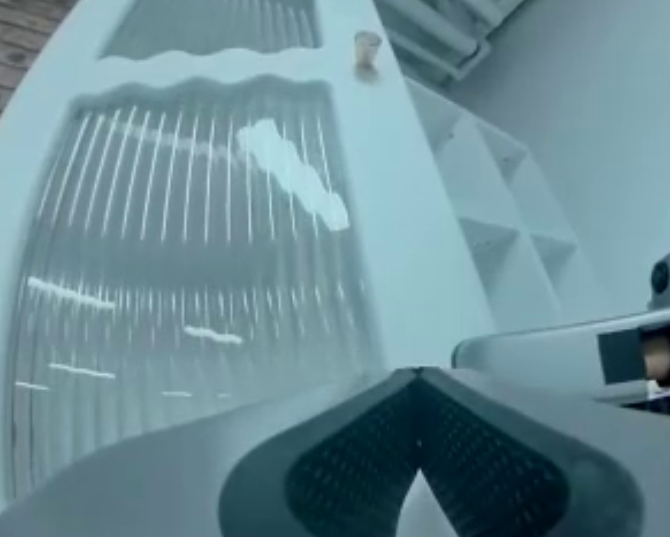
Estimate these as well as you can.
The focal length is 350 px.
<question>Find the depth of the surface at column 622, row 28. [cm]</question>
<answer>75.9 cm</answer>
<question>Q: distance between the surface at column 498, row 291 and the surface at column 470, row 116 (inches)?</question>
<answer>15.9 in</answer>
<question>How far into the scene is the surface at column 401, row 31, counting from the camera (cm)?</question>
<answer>108.3 cm</answer>
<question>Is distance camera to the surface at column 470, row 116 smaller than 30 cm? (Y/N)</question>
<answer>N</answer>
